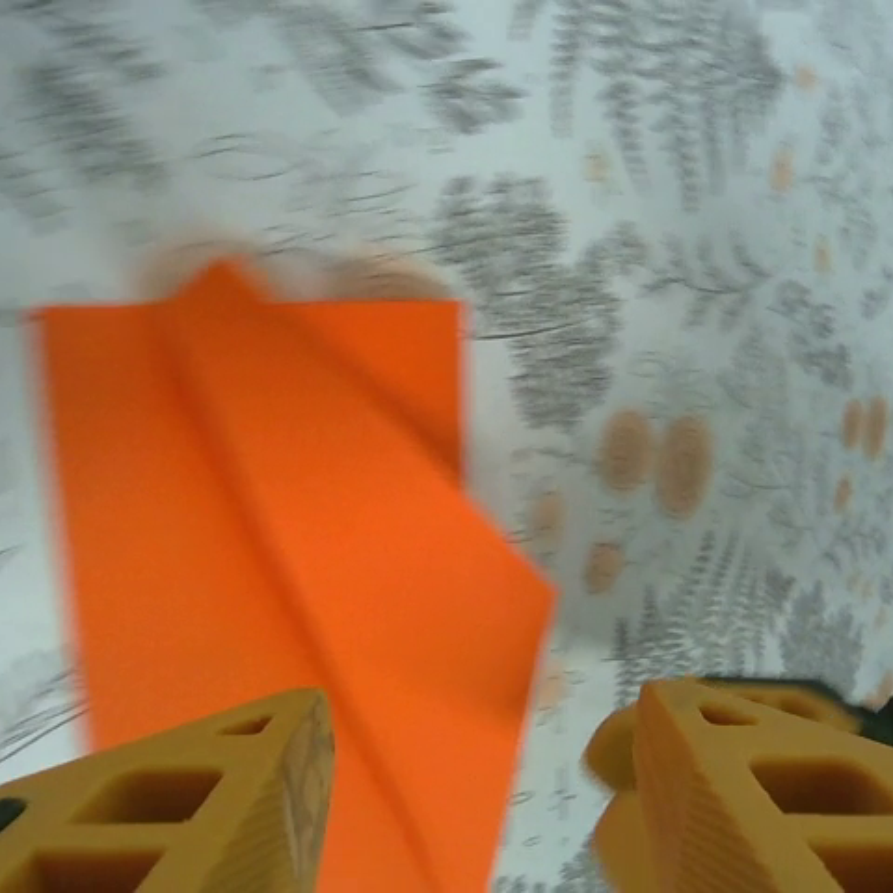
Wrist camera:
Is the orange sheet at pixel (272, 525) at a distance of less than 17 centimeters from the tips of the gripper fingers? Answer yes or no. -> yes
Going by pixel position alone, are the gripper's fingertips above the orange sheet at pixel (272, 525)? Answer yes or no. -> no
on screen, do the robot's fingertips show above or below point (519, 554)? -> below
